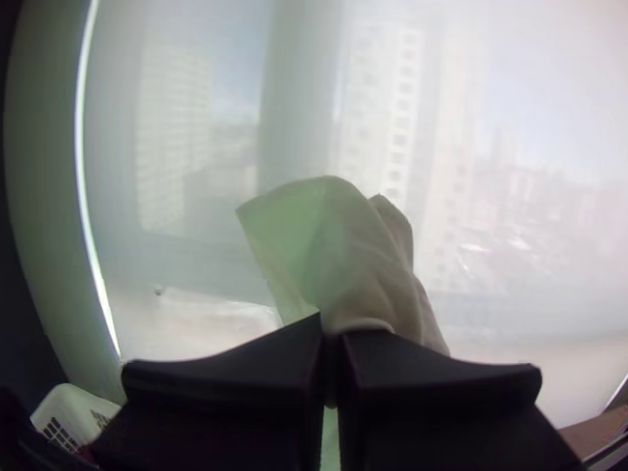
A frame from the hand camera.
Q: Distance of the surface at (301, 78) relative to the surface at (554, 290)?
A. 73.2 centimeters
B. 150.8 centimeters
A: A
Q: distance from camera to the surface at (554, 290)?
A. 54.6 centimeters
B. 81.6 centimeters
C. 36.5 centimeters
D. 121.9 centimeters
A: A
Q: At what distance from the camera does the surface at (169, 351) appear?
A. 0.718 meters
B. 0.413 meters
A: A
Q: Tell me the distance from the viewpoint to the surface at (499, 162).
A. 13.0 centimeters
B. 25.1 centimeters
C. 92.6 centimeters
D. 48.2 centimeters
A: D
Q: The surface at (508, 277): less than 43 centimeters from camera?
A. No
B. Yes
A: A
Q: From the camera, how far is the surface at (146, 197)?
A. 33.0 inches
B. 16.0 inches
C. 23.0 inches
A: C
